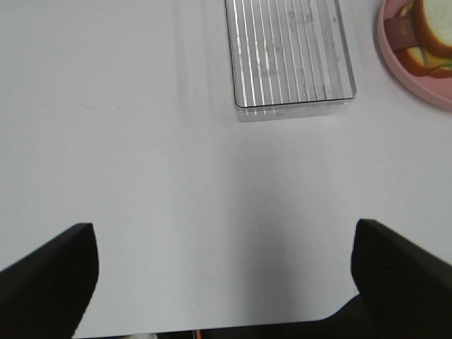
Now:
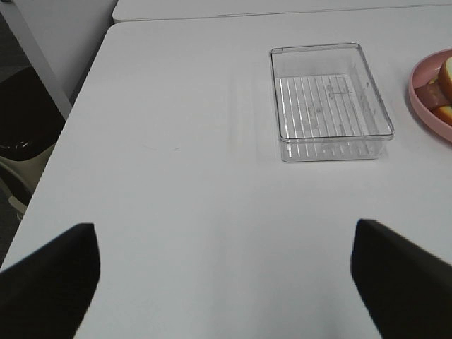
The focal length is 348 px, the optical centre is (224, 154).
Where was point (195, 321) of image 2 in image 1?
[159, 303]
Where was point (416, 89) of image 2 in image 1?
[386, 21]
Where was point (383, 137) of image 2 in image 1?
[344, 100]
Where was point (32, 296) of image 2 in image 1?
on the gripper
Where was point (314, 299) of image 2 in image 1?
[268, 271]
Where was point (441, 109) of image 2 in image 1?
[408, 50]
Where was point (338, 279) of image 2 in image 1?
[291, 250]
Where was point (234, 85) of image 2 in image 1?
[179, 10]
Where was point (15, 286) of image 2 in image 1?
on the gripper
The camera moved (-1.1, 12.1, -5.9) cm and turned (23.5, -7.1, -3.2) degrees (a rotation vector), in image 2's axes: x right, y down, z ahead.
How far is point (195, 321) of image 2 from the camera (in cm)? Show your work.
In image 1: (159, 303)
Lens distortion: small
With the camera's turn undone = (159, 303) rotated by (-23.5, 7.1, 3.2) degrees = (174, 512)
Shift in y = 512 − 321 = 191 px
Pixels from centre = 512 − 154 = 358 px
Depth = (focal length × move down − pixels from centre × move ahead) / shift = (348 × 12.1 − 358 × (-5.9)) / 191 = (4210.8 − (-2112.2)) / 191 = 6323 / 191 = 33.1 cm
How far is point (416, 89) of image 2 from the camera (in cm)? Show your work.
In image 1: (386, 21)
Lens distortion: small
With the camera's turn undone = (386, 21) rotated by (-23.5, 7.1, 3.2) degrees = (433, 176)
Shift in y = 176 − 89 = 87 px
Pixels from centre = 176 − 154 = 22 px
Depth = (focal length × move down − pixels from centre × move ahead) / shift = (348 × 12.1 − 22 × (-5.9)) / 87 = (4210.8 − (-129.8)) / 87 = 4340.6 / 87 = 49.9 cm
